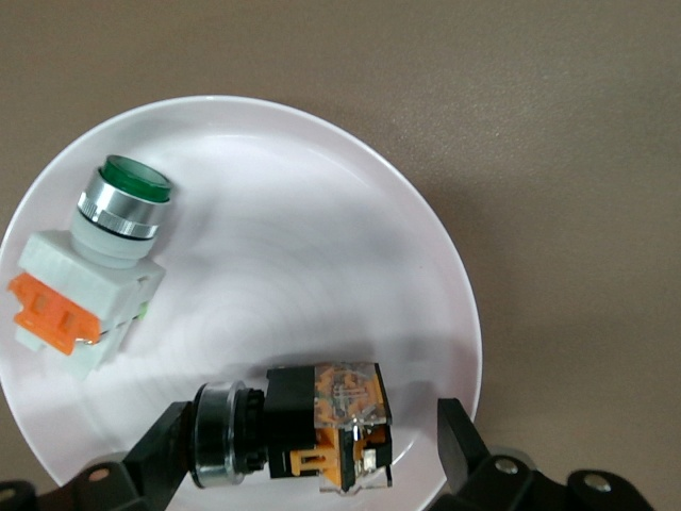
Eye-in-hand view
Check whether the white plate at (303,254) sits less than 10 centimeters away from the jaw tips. yes
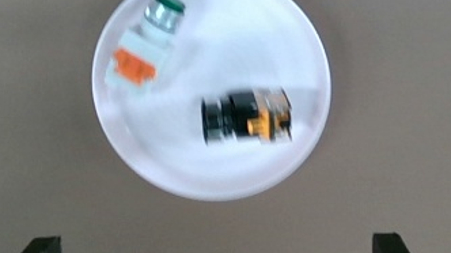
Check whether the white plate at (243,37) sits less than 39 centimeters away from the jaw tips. yes
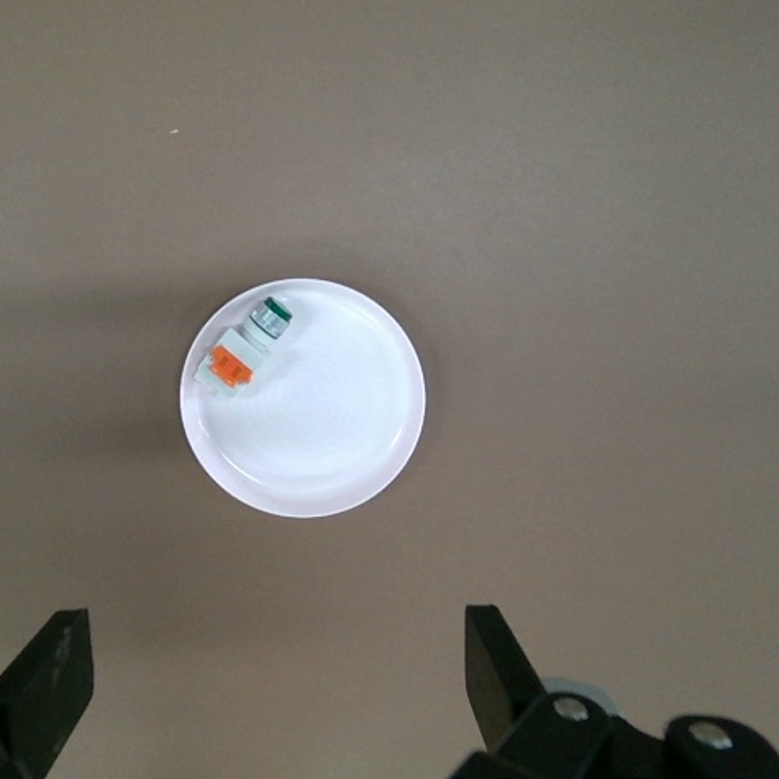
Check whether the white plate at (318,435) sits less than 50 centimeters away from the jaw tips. yes
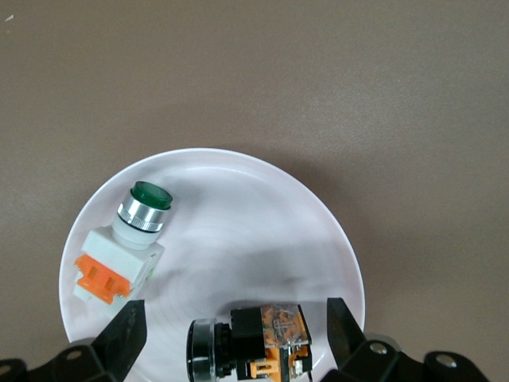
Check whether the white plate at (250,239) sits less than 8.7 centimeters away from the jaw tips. yes
